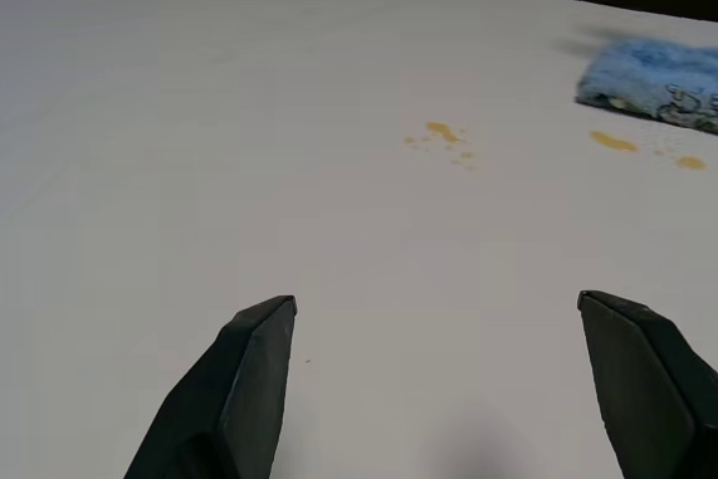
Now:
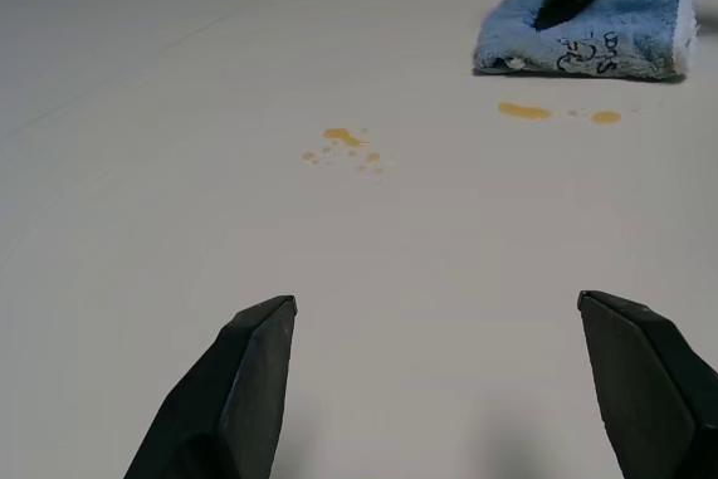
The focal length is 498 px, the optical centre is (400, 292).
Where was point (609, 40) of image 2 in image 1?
[715, 100]
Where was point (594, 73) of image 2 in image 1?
[690, 126]
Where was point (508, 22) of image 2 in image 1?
[622, 62]
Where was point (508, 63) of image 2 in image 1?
[610, 100]
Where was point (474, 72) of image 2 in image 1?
[576, 99]
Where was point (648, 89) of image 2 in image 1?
out of view
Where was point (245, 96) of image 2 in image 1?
[359, 75]
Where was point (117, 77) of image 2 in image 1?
[245, 33]
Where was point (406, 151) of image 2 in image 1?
[499, 157]
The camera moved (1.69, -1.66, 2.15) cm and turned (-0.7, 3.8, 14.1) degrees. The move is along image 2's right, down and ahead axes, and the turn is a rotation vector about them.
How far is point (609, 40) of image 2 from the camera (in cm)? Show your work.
Match in image 1: (715, 100)
Lens distortion: small
Without the rotation = (715, 100) rotated by (0.7, -3.8, -14.1) degrees = (618, 35)
Disparity in x = 618 - 609 = 9 px, too small to triangulate
Estimated depth: about 38.6 cm
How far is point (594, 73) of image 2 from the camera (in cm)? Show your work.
Match in image 1: (690, 126)
Lens distortion: small
Without the rotation = (690, 126) rotated by (0.7, -3.8, -14.1) degrees = (601, 65)
Disparity in y = 65 - 73 = -8 px, too small to triangulate
Estimated depth: about 39.1 cm
